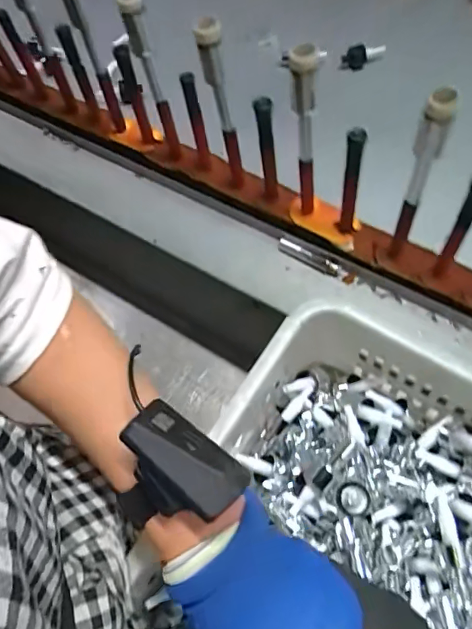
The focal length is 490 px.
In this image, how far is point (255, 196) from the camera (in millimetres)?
635

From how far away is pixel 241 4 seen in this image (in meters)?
1.147

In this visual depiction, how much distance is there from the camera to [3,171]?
722mm

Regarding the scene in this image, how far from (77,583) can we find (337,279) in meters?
0.422

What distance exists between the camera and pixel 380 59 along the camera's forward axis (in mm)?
790

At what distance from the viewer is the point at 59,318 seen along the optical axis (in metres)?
0.307

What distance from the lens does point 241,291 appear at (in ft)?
2.014

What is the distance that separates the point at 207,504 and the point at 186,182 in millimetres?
493

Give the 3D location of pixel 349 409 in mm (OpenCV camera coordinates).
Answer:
(107, 90, 461)

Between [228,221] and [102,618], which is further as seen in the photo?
[228,221]

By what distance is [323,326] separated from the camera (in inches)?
17.85

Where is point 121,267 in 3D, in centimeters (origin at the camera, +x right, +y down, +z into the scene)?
(-18.2, -7.6, 77.7)

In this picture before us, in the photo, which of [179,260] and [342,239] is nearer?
[342,239]

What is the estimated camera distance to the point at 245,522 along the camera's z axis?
29.5 cm

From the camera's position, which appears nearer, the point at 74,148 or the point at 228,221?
the point at 228,221

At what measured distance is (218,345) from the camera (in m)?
0.815

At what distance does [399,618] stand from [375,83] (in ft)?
2.576

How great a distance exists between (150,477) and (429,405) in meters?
0.313

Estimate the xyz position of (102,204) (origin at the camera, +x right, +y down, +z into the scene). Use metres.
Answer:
(-0.184, -0.153, 0.675)

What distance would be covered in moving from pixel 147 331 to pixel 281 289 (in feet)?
0.853

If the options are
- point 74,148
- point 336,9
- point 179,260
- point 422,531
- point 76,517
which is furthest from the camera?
point 336,9

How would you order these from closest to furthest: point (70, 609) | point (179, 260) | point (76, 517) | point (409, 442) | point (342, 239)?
point (70, 609), point (76, 517), point (409, 442), point (342, 239), point (179, 260)

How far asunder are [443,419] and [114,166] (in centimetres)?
54.6
